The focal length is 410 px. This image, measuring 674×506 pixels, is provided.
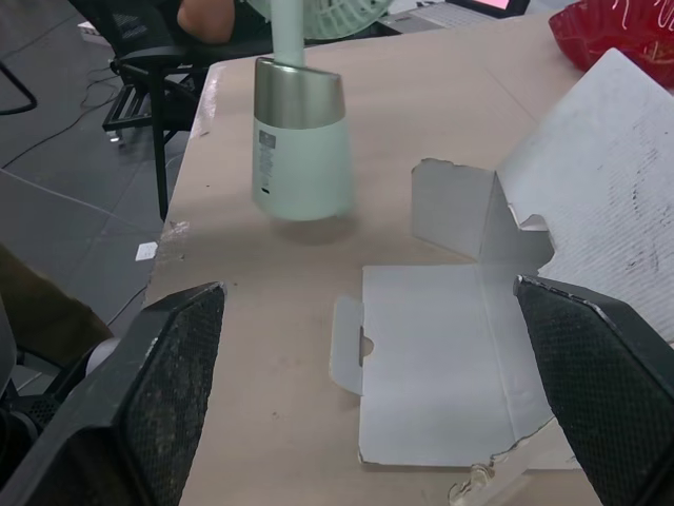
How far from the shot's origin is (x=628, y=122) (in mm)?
151

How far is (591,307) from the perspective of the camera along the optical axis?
73 millimetres

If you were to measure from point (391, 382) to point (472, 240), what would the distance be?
108 mm

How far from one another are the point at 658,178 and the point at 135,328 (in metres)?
0.156

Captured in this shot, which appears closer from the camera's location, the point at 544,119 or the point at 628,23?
the point at 544,119

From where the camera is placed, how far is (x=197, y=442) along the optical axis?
0.254 ft

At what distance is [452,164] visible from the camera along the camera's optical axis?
0.816 ft

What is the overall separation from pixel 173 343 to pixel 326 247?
0.878ft

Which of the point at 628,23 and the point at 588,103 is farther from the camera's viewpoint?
the point at 628,23

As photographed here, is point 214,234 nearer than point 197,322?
No

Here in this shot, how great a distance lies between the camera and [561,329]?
0.082 meters

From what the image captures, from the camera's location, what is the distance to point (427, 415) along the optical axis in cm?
22.8

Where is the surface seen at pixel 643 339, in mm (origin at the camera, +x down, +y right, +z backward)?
(13, 48, -65)

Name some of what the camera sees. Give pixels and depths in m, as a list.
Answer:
- box [590,211]: 0.154 m

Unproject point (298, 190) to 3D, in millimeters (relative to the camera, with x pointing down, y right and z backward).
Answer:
(-47, -29, -297)

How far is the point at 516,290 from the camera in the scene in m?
0.105

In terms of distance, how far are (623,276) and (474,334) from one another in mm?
133

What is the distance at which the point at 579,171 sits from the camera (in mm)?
167
